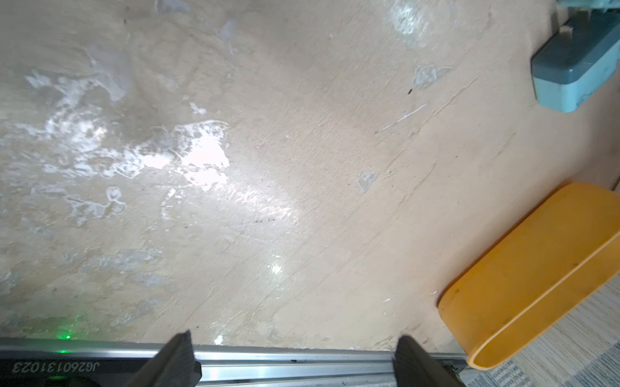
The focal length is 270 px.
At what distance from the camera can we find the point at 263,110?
5.38 inches

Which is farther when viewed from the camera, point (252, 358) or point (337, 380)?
point (337, 380)

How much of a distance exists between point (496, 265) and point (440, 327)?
0.428ft

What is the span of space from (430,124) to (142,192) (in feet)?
0.580

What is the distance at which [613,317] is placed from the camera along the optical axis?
0.582 meters

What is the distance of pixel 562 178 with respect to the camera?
303 mm

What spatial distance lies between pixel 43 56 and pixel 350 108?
0.133 metres

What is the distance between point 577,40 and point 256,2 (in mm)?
208

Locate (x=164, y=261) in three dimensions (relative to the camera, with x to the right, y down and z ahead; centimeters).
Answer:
(-8.7, 3.8, 15.8)

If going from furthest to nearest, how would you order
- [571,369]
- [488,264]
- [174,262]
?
[571,369], [488,264], [174,262]

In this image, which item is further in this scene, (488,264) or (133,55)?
(488,264)

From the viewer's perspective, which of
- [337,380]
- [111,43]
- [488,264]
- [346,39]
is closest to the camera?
[111,43]

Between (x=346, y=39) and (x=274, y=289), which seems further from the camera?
(x=274, y=289)

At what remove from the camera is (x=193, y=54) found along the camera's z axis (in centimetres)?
11.3

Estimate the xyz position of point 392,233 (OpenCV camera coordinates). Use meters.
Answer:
(0.069, 0.032, 0.230)

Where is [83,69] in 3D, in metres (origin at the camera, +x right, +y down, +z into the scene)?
(-0.087, -0.045, 0.101)

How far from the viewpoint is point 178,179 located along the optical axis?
0.137 metres

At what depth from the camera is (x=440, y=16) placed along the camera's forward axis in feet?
0.481

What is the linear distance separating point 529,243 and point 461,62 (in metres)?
0.242

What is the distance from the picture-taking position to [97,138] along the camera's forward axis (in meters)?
0.114

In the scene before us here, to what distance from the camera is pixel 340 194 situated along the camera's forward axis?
0.184 m

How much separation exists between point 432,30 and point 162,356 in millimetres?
182

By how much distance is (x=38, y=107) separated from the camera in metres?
0.101
